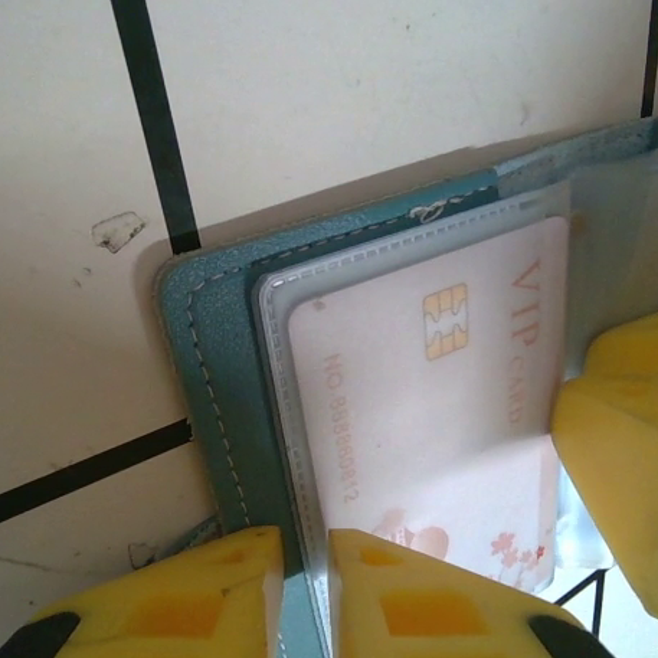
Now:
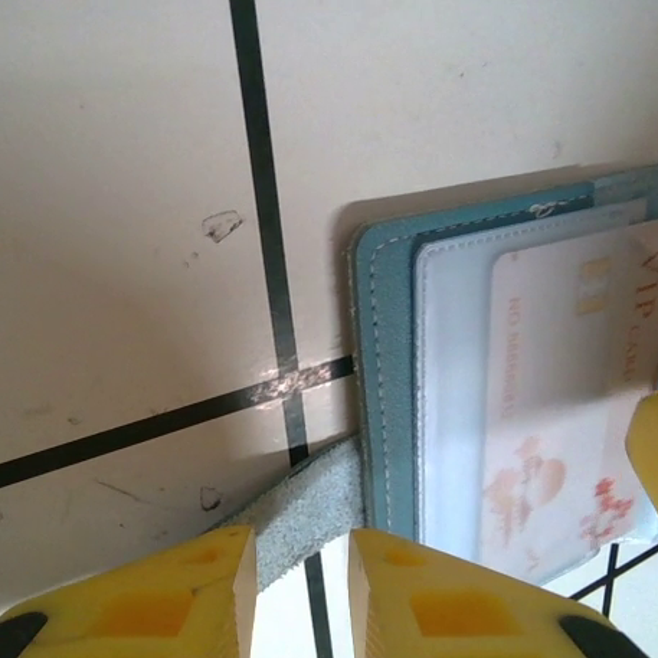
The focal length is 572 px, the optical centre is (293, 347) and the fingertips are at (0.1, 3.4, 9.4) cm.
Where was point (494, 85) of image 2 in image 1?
[448, 38]
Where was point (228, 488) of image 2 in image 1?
[161, 541]
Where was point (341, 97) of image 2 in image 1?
[259, 60]
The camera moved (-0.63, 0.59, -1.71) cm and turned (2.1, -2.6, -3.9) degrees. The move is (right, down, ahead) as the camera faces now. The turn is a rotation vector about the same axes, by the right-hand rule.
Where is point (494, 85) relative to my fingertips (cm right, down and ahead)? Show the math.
Match in image 1: (448, 38)
Lens distortion: small
With the camera's turn undone = (448, 38) rotated by (-2.1, 2.6, 3.9) degrees = (493, 72)
Shift in y = 72 − 85 = -13 px
Pixels from centre = 72 − 347 = -275 px
Depth = (focal length × move down − pixels from centre × move ahead) ÷ shift = (572 × 0.59 − (-275) × (-1.71)) ÷ (-13) = (337.48 − 470.25) ÷ (-13) = -132.77 ÷ (-13) = 10.2 cm
Right of the camera = (x − centre x) × depth ÷ focal length = (494 − 293) × 10.2 ÷ 572 = 3.6 cm
Down from the camera = (y − centre y) × depth ÷ focal length = (85 − 347) × 10.2 ÷ 572 = -4.7 cm
From the fingertips = (right, down, depth) − fingertips = (3.6, -4.7, 10.2) − (0.1, 3.4, 9.4) = (3.5, -8.1, 0.8) cm
Would the fingertips close on that exact spot? no
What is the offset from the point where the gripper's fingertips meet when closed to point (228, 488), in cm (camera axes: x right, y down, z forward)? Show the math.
Match in image 1: (161, 541)
Lens distortion: small
With the camera's turn undone = (161, 541) rotated by (-2.1, 2.6, 3.9) degrees = (173, 554)
Shift in y = 554 − 488 = 66 px
Pixels from centre = 554 − 347 = 207 px
Depth = (focal length × move down − pixels from centre × move ahead) ÷ shift = (572 × 0.59 − 207 × (-1.71)) ÷ 66 = (337.48 − (-353.97)) ÷ 66 = 691.45 ÷ 66 = 10.5 cm
Right of the camera = (x − centre x) × depth ÷ focal length = (228 − 293) × 10.5 ÷ 572 = -1.2 cm
Down from the camera = (y − centre y) × depth ÷ focal length = (488 − 347) × 10.5 ÷ 572 = 2.6 cm
From the fingertips = (right, down, depth) − fingertips = (-1.2, 2.6, 10.5) − (0.1, 3.4, 9.4) = (-1.3, -0.8, 1.1) cm
Would the fingertips close on that exact spot? maybe
